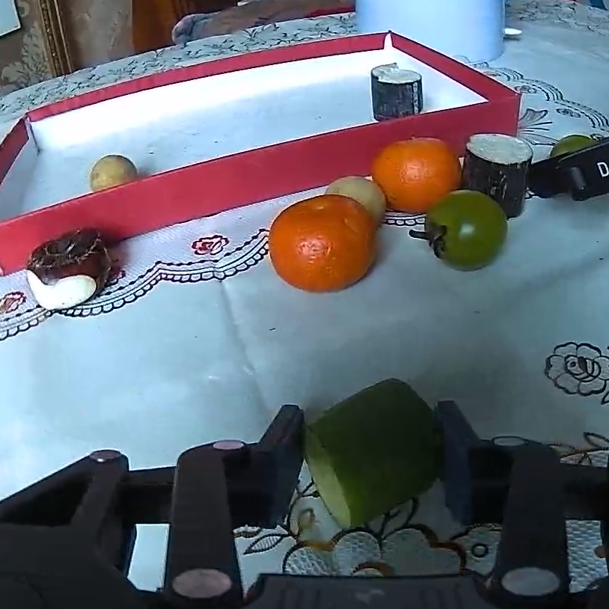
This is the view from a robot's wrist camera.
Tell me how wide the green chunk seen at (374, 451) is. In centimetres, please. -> Something like 3.4 centimetres.
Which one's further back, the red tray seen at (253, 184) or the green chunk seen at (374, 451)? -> The red tray, it's more distant.
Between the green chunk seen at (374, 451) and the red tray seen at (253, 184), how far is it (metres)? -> Around 0.187 metres, point to point.
